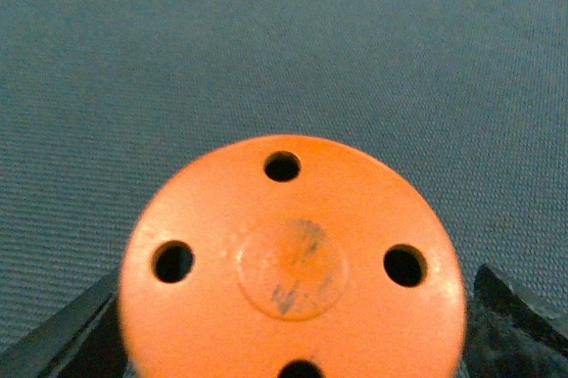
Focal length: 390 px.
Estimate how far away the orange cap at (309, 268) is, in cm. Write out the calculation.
Actual size ≈ 5.9 cm
Edges: (122, 268), (459, 268)
Size in the image = 459 − 122 = 337 px
Distance = focal length × actual size ÷ size in the image = 390 × 5.9 ÷ 337 = 6.8 cm
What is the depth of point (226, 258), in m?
0.066
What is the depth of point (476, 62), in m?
0.197
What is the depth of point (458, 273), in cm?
6.9
